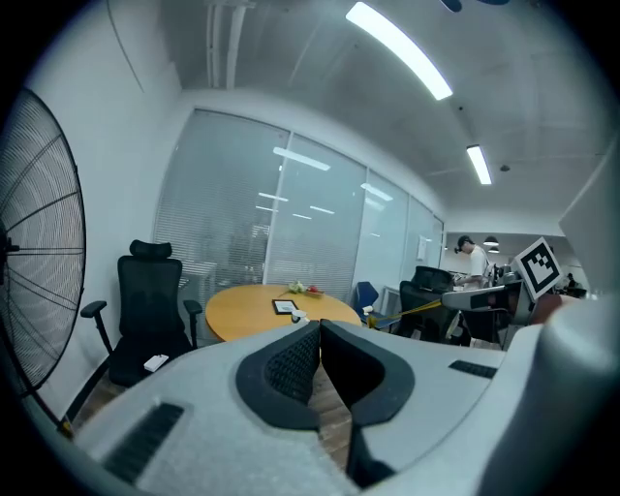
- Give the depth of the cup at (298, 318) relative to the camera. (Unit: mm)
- 651 mm
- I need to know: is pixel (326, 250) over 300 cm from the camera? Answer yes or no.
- no
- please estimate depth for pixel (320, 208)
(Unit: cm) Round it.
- 155 cm
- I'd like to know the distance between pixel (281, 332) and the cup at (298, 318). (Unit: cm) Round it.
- 63 cm
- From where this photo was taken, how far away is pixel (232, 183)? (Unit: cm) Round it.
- 118 cm
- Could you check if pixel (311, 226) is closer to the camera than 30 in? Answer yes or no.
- no
